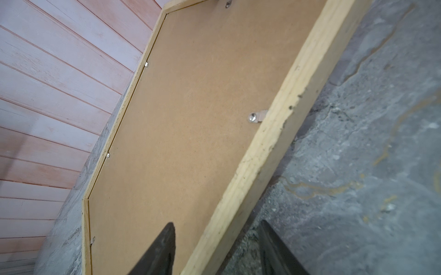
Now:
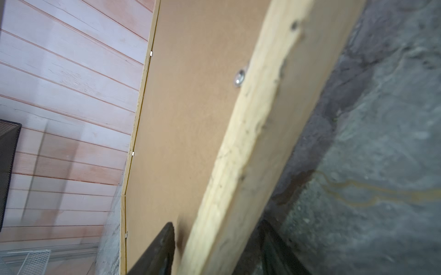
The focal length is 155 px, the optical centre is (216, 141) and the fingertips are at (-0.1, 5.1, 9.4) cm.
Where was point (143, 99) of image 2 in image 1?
[129, 103]
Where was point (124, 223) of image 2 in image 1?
[88, 228]
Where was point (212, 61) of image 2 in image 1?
[228, 100]
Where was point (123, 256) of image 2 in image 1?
[88, 263]
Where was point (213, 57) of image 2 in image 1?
[230, 98]
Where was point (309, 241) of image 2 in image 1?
[275, 223]
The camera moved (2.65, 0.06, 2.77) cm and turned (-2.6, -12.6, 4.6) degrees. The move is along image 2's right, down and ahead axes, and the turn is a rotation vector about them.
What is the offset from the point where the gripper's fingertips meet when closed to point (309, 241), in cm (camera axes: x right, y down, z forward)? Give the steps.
In image 1: (275, 223)
Lens distortion: small, but non-square pixels can throw off triangulation
Depth by eye ≈ 8.1 cm
Right of the camera ≈ 4.9 cm
Down from the camera ≈ 4.9 cm
From the fingertips = (right, down, depth) - fingertips = (4.9, 4.9, 8.1) - (-0.1, 5.1, 9.4) = (5.0, -0.2, -1.3) cm
Between the fingers? maybe
